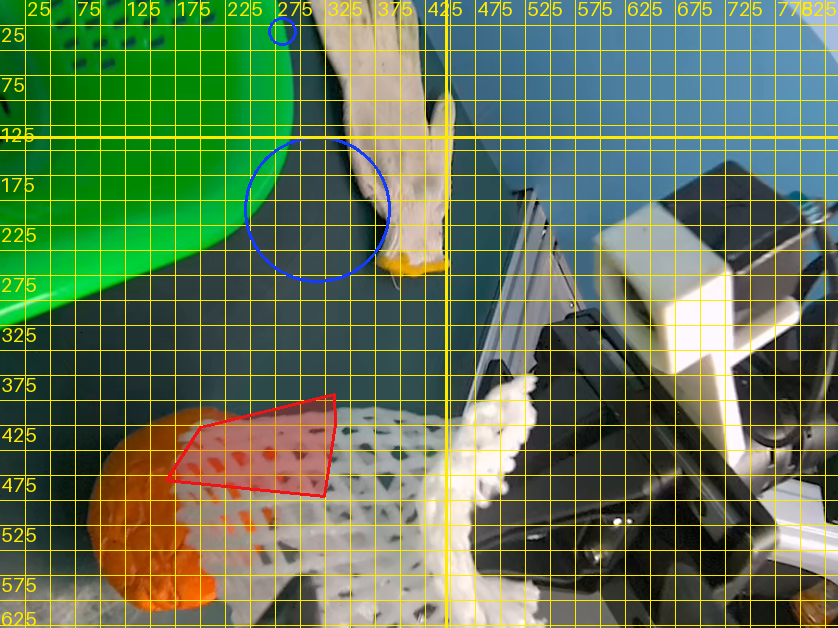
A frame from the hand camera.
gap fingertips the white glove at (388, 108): 35 cm.
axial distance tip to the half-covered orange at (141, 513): 7 cm.
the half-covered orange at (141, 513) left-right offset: 12 cm to the left.
